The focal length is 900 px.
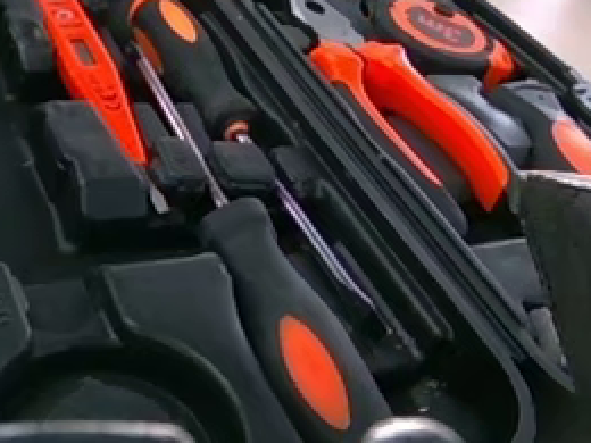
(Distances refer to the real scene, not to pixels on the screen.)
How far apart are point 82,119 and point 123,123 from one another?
0.013 meters

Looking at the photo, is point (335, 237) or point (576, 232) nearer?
point (576, 232)

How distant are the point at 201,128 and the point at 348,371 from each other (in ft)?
0.346

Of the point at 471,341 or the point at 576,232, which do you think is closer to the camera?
the point at 576,232

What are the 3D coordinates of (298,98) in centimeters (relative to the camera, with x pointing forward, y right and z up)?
(30.7, 0.1, 4.2)

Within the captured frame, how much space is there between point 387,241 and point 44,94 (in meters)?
0.124

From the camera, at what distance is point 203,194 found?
0.263 m

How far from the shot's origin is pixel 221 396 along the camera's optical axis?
20.6 cm

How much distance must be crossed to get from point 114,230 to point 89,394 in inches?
2.24

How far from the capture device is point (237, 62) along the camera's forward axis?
32.2cm

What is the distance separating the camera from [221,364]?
0.691 ft

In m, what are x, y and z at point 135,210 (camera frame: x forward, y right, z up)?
(0.247, -0.045, 0.003)

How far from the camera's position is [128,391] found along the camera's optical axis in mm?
208

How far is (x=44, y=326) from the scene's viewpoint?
0.697ft

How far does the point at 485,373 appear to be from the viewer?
0.239 meters

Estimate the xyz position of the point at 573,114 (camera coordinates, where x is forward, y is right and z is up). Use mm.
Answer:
(383, 113, 45)

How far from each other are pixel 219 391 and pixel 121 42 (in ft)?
0.528

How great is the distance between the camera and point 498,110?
360 millimetres

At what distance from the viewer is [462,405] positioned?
241 millimetres

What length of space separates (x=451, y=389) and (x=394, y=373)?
0.016 metres
